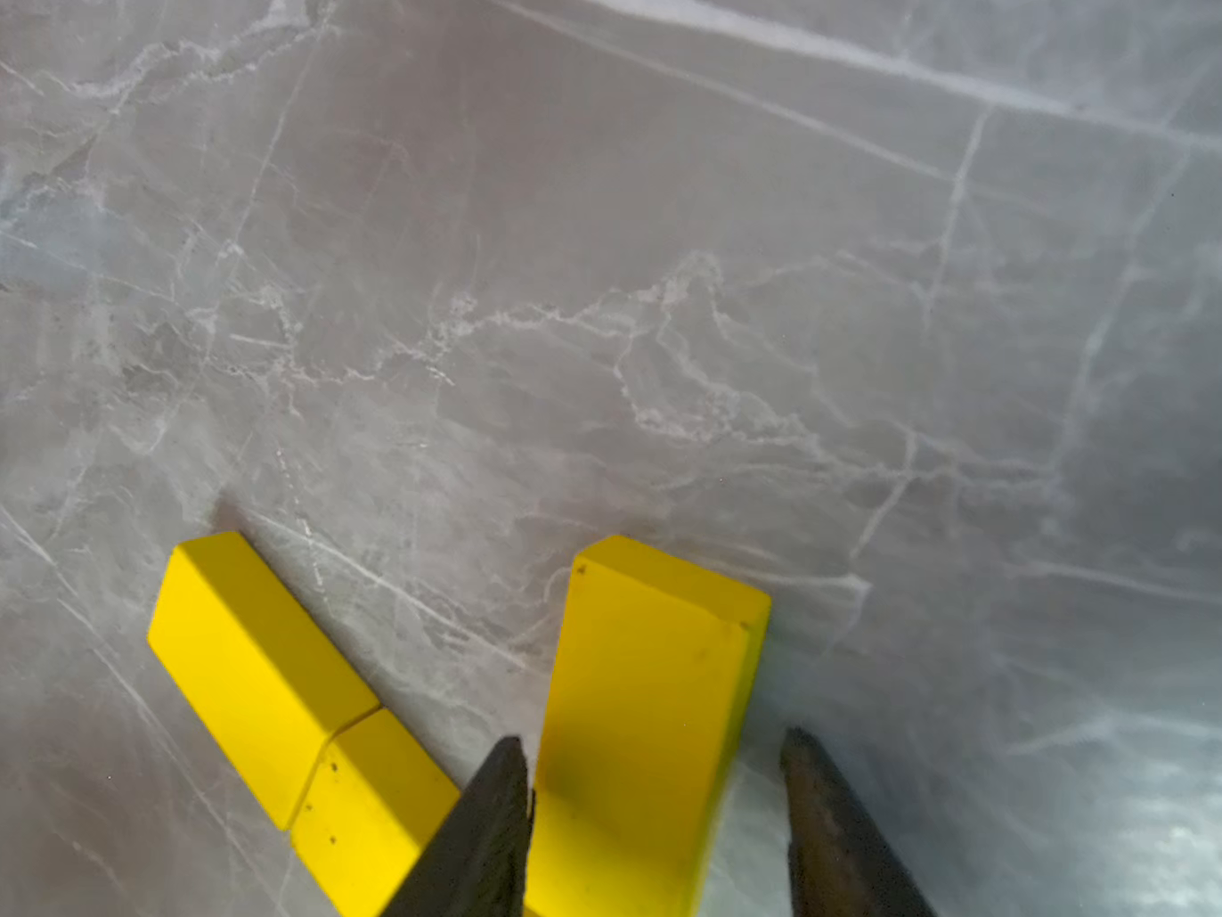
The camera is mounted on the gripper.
Query: If I'm looking through this camera, how far away is the yellow corner block located at (276, 691)?
Result: I'd say 13.2 cm.
Query: Before I do anything, I need to know how wide the yellow corner block located at (276, 691) is.
Result: 3.5 cm, roughly.
